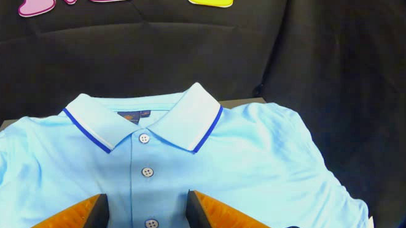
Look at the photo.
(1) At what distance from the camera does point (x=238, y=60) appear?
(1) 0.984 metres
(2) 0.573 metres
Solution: (1)
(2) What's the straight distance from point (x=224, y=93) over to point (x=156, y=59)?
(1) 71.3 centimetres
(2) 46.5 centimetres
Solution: (2)
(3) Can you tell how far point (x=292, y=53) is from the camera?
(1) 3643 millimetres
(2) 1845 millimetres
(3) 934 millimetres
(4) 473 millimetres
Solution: (3)
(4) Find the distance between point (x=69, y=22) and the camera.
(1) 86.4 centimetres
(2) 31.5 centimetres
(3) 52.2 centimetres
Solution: (3)
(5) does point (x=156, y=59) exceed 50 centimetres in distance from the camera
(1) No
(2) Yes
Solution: (2)
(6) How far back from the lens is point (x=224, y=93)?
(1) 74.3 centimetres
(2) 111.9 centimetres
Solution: (2)
